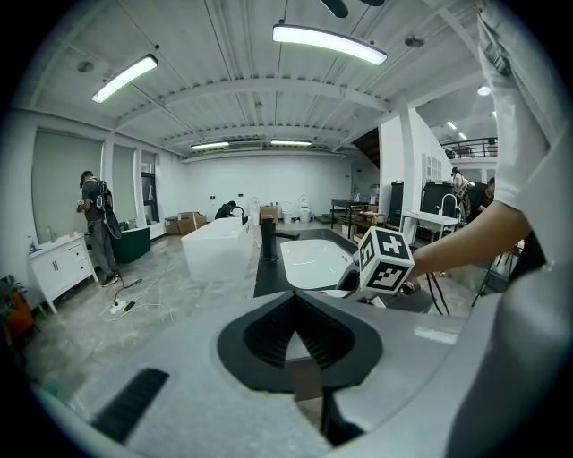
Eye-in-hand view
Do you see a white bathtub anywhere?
yes

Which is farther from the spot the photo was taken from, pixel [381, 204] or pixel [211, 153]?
pixel [211, 153]

